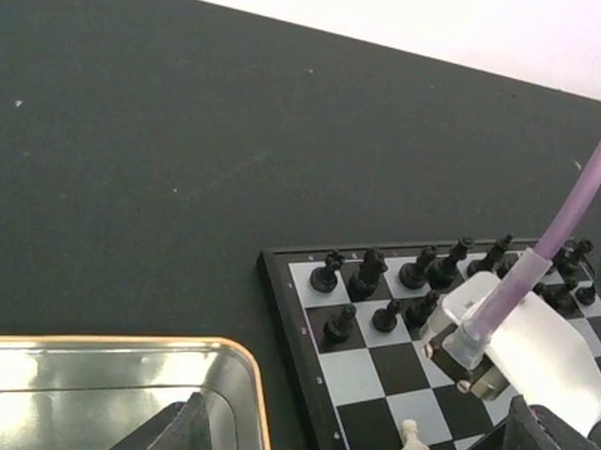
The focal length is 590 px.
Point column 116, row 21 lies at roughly 0.506m from the camera.
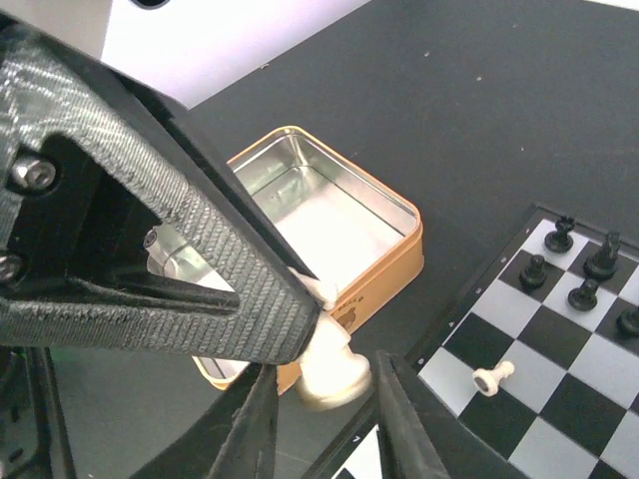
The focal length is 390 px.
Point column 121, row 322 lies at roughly 0.078m from the camera.
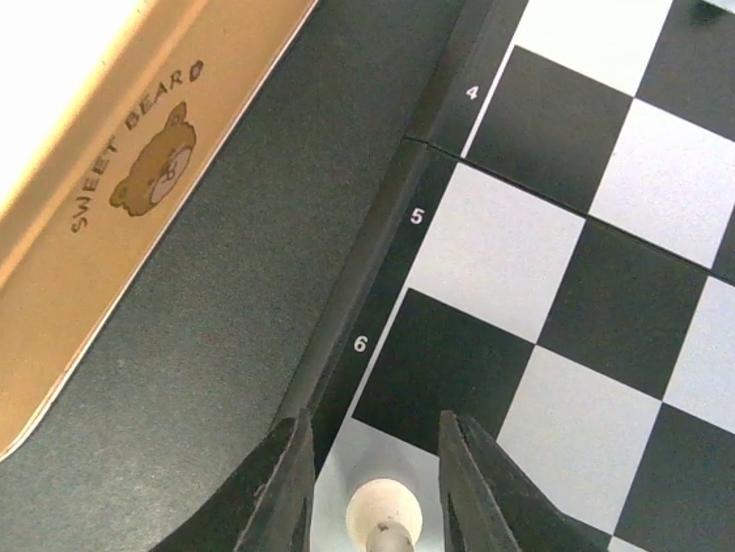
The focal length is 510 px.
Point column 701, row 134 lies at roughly 0.122m from the camera.
